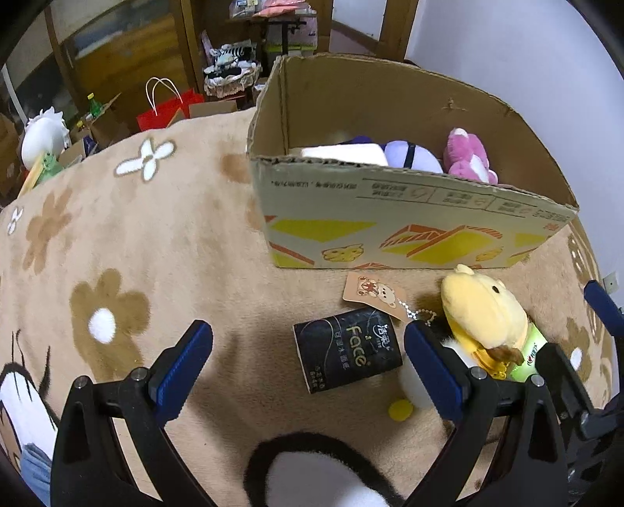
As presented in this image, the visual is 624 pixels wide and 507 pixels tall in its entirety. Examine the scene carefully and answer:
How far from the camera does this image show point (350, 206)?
112 millimetres

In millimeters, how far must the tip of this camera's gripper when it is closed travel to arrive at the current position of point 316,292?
49

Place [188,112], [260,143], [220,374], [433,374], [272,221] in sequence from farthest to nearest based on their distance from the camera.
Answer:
1. [188,112]
2. [220,374]
3. [272,221]
4. [260,143]
5. [433,374]

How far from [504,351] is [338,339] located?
0.115 m

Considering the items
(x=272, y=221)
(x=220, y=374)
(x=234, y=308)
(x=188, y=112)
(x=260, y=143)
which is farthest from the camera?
(x=188, y=112)

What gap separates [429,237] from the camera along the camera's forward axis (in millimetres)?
138

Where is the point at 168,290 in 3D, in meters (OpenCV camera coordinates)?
(-0.116, 0.029, 0.173)

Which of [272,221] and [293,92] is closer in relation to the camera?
[272,221]

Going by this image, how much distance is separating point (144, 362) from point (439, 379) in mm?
197

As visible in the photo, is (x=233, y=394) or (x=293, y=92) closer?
(x=233, y=394)

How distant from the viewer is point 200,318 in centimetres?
16.4

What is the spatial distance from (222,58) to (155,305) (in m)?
1.177

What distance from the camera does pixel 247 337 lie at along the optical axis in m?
0.161

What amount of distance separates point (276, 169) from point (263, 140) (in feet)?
0.106

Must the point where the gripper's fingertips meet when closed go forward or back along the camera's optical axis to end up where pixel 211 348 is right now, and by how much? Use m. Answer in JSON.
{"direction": "back", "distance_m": 0.026}

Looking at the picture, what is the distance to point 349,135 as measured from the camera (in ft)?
0.738

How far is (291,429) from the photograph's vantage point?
0.436ft

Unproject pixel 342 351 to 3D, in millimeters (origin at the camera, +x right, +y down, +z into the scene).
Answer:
(21, 60, 141)

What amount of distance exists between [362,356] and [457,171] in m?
0.171

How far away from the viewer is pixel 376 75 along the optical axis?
160 mm

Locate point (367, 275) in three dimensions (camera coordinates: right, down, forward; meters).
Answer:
(0.045, 0.016, 0.181)

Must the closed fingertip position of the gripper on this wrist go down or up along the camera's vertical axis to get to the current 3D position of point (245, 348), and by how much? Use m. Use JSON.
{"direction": "down", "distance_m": 0.031}

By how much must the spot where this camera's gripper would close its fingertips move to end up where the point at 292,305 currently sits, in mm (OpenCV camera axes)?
(-12, 2, 43)

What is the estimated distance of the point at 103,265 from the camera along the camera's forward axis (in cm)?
17.9

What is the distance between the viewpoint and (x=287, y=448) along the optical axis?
0.413 ft

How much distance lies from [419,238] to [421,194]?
47mm

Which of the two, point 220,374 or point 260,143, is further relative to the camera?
point 220,374
